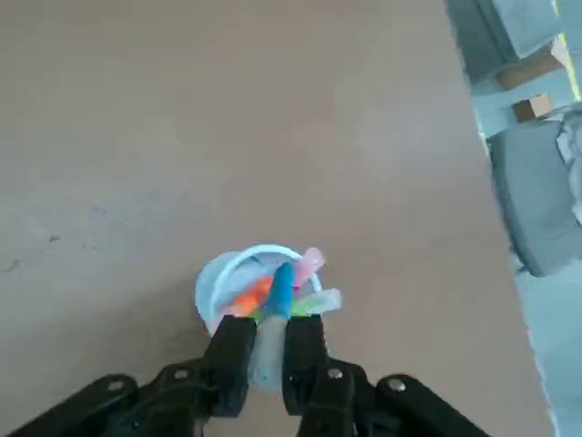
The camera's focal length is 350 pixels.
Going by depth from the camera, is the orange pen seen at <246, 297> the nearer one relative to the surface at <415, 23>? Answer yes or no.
Yes.
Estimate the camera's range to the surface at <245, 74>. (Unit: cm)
37.7 centimeters.
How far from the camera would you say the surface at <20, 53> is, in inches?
11.6 inches.
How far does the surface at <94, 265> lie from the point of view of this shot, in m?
0.302 meters.
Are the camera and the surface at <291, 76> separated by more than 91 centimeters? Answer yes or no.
No.
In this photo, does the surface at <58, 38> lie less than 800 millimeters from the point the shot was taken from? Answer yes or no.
Yes.
